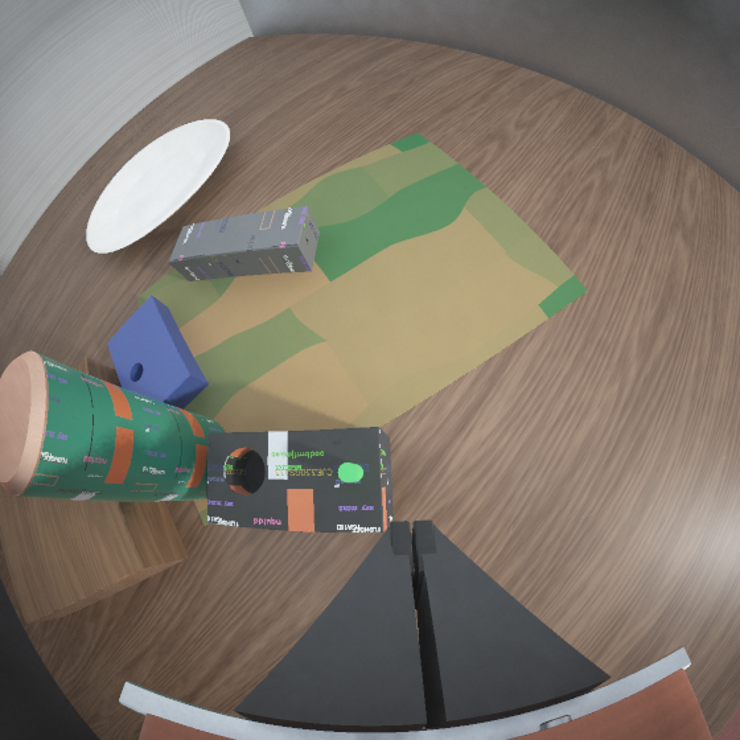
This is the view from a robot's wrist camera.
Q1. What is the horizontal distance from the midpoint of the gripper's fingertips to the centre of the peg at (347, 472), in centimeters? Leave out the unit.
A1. 3

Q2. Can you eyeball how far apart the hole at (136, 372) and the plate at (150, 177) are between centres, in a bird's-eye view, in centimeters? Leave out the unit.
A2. 24

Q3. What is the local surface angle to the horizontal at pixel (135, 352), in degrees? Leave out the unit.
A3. 0

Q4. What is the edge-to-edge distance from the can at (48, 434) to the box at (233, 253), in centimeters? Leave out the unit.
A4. 10

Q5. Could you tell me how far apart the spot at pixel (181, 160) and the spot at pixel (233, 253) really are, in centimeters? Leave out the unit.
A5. 23

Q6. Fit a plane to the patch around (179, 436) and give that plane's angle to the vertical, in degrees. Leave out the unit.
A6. 0

